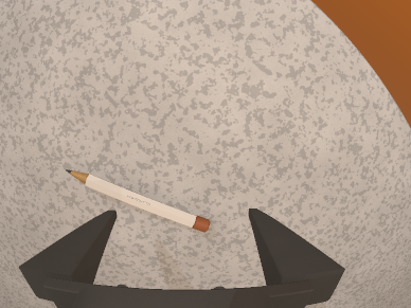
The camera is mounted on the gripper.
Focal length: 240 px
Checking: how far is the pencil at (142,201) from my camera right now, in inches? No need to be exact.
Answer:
I'd estimate 6 inches.
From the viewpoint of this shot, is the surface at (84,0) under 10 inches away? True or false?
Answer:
True.
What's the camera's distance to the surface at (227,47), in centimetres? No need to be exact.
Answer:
The surface at (227,47) sits about 14 centimetres away.
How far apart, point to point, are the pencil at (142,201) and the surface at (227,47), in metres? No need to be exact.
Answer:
Somewhere around 0.12 metres.
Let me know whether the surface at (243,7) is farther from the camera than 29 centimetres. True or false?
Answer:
False.
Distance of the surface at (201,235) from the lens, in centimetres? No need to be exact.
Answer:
I'd say 19 centimetres.
